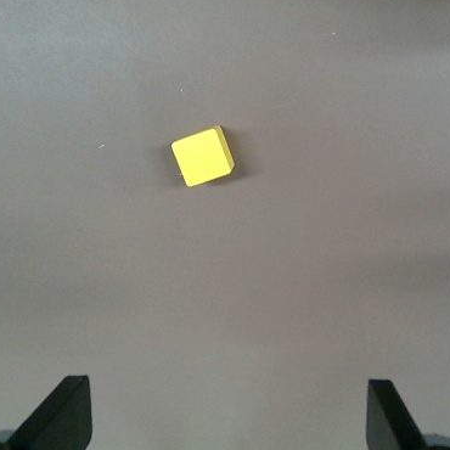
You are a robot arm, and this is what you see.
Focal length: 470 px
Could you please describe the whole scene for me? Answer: A single yellow block rests on a plain, greyish surface, casting soft shadows to either side. The two black fingers of a gripper are visible at the bottom left and bottom right corners. A few tiny pale specks are scattered on the surface.
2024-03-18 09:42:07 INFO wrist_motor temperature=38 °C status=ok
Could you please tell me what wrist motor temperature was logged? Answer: 38 °C
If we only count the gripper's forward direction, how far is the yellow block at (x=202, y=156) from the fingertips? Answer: About 33.8 centimetres.
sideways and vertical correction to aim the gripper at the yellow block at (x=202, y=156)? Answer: Left by 5.0 centimetres, up by 8.7 centimetres.
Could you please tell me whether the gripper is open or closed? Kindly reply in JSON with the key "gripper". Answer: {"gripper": "open"}
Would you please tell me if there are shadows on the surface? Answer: Yes, there are.
